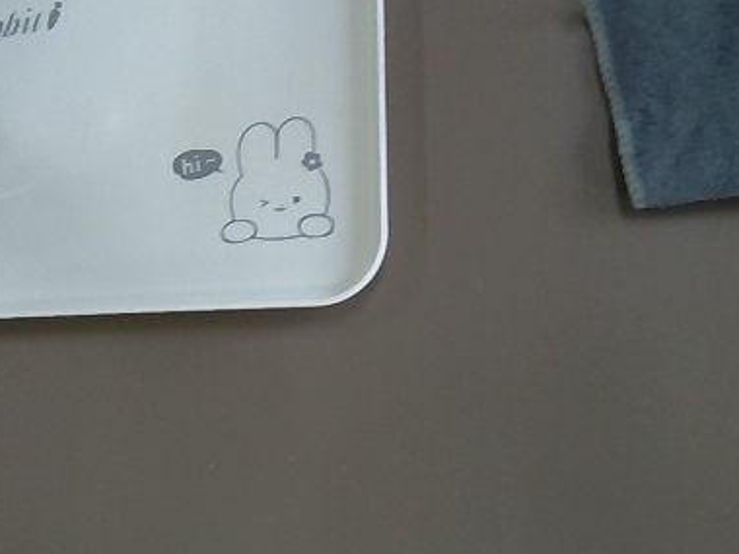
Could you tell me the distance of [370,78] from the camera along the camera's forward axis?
0.451m

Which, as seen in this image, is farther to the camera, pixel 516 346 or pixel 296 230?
pixel 296 230

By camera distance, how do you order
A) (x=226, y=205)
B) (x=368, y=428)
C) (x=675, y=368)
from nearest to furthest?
1. (x=675, y=368)
2. (x=368, y=428)
3. (x=226, y=205)

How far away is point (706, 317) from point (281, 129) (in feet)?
0.722

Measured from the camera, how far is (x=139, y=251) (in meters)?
0.469

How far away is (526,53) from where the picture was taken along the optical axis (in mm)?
434

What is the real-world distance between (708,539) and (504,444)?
0.091m

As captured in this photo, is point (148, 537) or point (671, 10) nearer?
point (671, 10)

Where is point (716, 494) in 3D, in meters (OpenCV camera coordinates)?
(0.144, 0.091, 0.383)

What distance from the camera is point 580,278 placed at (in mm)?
411

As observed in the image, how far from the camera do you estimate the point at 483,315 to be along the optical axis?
41.9 centimetres

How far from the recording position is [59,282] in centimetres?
47.9

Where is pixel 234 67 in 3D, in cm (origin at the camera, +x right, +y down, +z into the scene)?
(-7.1, -11.0, 47.2)

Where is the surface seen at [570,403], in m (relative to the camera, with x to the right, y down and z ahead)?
(0.088, 0.056, 0.403)

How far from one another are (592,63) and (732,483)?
19.5 cm

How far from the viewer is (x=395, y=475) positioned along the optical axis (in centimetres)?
41.8

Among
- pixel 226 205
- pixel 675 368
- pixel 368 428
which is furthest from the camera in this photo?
pixel 226 205

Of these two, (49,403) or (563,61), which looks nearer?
(563,61)

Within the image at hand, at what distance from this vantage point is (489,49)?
43.9 cm

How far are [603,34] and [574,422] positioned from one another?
0.176m

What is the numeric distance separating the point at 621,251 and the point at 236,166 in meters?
0.193

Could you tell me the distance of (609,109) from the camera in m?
0.420

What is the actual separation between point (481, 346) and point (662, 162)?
112 millimetres
